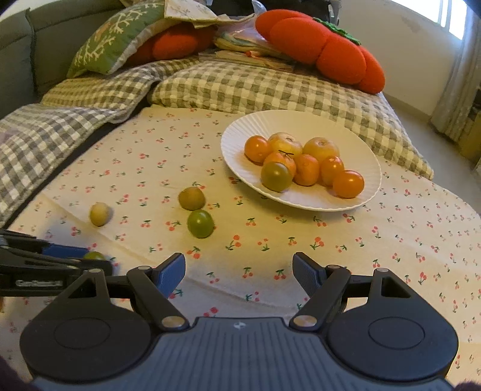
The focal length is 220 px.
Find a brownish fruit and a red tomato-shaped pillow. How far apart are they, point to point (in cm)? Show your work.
Brownish fruit: at (191, 198), depth: about 24.2 cm
Red tomato-shaped pillow: at (325, 50), depth: about 36.4 cm
Gap in the image plane: about 39.5 cm
Depth gap = 36.4 - 24.2 = 12.2 cm
Total distance = sqrt(gap in the image plane^2 + depth gap^2) = sqrt(39.5^2 + 12.2^2) = 41.3 cm
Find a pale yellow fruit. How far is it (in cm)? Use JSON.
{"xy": [99, 213], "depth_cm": 22.2}
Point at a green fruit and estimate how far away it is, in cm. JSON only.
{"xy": [200, 223], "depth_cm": 21.8}
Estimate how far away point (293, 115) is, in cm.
33.5
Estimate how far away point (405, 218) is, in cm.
25.9
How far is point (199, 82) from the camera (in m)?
0.395
